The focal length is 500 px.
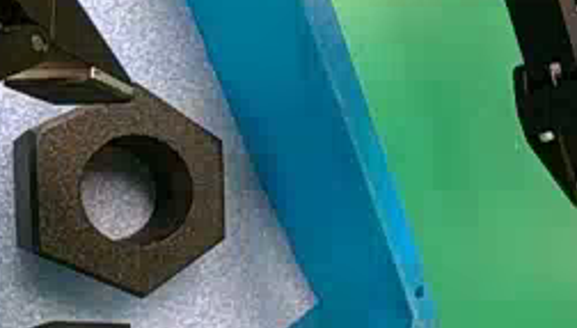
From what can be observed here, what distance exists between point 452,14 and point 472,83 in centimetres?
6.7

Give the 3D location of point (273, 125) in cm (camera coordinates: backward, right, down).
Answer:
(-29.2, -0.8, -2.2)

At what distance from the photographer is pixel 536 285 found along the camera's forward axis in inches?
20.51

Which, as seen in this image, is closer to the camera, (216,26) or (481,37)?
(216,26)

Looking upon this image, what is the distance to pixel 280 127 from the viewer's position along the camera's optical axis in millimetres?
289

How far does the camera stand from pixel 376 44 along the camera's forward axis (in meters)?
0.400

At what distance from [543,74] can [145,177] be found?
0.208 metres

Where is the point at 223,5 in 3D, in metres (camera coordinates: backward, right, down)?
(-0.286, -0.035, -0.086)

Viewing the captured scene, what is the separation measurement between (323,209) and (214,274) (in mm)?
77

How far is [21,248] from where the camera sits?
24.1cm

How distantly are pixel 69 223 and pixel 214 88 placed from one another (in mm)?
125

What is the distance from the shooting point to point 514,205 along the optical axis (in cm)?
50.0

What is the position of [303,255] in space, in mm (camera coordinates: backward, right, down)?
(-323, 10, 60)

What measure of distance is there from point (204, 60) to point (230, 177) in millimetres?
71

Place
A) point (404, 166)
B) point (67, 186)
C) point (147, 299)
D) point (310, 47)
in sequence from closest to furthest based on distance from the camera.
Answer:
point (67, 186) → point (310, 47) → point (147, 299) → point (404, 166)

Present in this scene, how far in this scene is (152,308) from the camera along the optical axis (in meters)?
0.276

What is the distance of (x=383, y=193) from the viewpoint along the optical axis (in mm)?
263

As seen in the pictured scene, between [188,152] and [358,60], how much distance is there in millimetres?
180

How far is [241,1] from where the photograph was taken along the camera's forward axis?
274mm

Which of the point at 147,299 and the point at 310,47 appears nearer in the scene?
the point at 310,47

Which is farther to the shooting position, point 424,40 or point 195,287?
point 424,40

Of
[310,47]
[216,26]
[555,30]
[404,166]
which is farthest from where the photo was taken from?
[404,166]

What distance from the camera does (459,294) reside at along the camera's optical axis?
1.451 feet
